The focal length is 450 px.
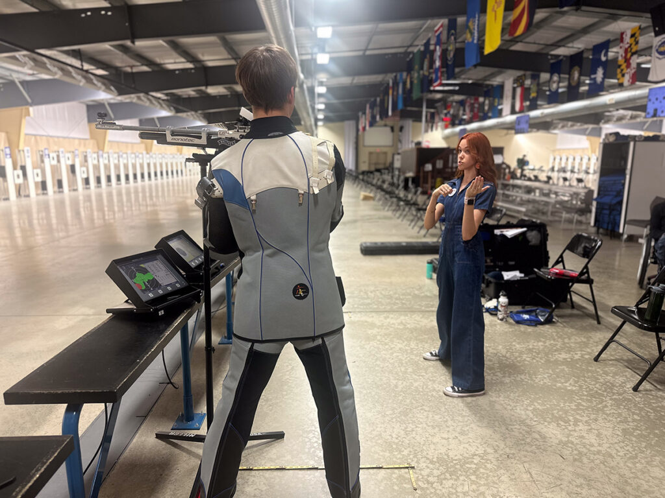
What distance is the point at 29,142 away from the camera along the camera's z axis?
1476 centimetres

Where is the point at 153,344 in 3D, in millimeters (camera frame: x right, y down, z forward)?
(-644, 345, 1611)

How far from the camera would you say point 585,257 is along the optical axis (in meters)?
3.95

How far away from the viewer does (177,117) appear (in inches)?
949

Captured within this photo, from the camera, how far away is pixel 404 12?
7316mm

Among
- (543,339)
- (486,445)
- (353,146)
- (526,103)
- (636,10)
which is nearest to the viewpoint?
(486,445)

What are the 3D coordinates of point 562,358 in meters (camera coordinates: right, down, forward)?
(1.61, 0.77, 3.13)

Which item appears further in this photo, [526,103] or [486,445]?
[526,103]

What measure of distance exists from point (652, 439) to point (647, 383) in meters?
0.70

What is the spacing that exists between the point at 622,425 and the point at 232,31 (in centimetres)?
709

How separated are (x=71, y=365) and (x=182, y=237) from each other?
1243mm

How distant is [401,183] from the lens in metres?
11.8

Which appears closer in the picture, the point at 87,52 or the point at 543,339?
the point at 543,339

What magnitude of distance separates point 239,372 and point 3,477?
63 centimetres

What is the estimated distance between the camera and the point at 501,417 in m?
2.37

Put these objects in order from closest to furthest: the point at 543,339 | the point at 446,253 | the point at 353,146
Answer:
the point at 446,253
the point at 543,339
the point at 353,146

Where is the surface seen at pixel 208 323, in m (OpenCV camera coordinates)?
(-0.48, 0.29, 1.74)

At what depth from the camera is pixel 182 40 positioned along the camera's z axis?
388 inches

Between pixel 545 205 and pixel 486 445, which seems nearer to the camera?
pixel 486 445

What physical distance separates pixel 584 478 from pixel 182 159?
108ft

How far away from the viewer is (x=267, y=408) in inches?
96.4

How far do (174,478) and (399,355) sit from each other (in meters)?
1.71

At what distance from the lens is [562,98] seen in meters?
16.3
